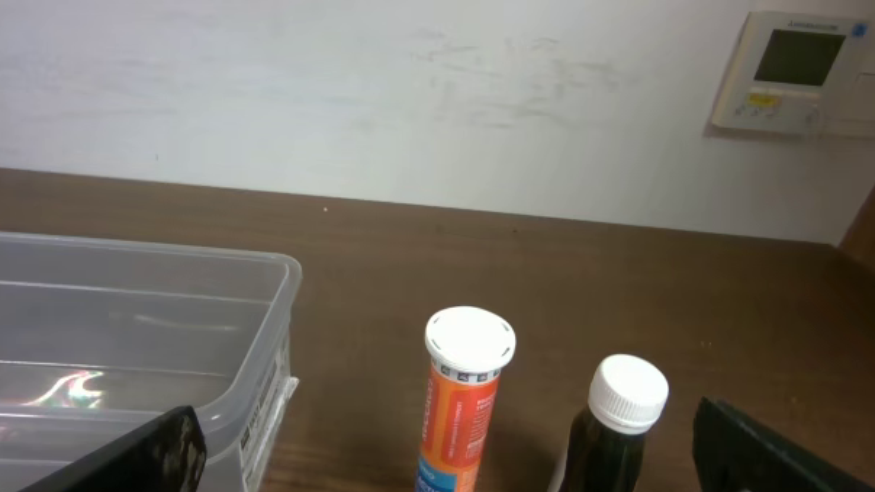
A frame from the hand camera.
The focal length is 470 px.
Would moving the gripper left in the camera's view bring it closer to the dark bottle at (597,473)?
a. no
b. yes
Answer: a
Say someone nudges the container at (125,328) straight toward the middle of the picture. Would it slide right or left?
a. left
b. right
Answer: b
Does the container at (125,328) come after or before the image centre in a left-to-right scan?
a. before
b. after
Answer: a
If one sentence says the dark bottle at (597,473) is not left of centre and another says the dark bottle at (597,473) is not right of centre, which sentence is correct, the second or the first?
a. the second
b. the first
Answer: b
